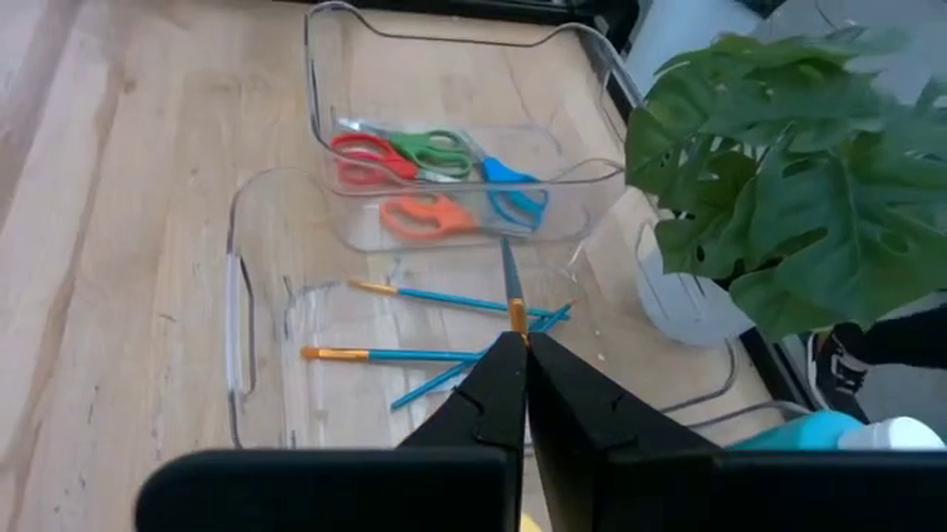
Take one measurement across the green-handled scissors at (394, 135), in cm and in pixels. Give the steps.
Physical span ≈ 12.6 cm
Edge pixels: (343, 118), (472, 161)
Apparent span = √((472 - 343)² + (161 - 118)²) = 136 px
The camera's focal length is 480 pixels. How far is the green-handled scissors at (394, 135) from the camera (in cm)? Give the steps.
Distance = focal length × physical span / apparent span = 480 × 12.6 / 136 = 44.5 cm
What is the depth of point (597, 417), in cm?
6.6
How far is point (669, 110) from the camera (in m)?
0.288
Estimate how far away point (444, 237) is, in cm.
39.3
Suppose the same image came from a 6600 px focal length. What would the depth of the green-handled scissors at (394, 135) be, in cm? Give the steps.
Distance = focal length × physical span / apparent span = 6600 × 12.6 / 136 = 611.5 cm
